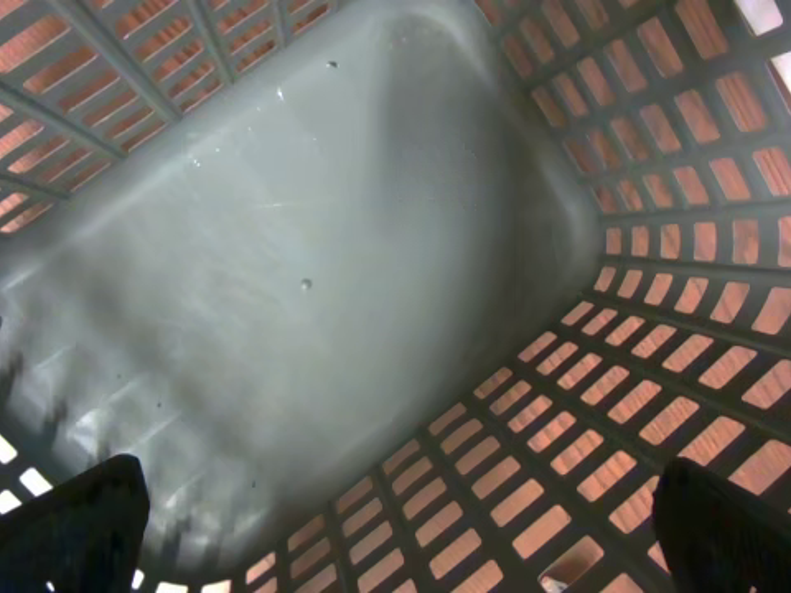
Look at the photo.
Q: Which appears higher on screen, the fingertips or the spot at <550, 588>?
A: the fingertips
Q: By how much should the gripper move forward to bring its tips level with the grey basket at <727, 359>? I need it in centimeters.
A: 13.7
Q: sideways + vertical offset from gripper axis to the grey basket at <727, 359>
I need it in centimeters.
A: right 15.4, then down 6.2
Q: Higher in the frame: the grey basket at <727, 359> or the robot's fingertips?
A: the grey basket at <727, 359>
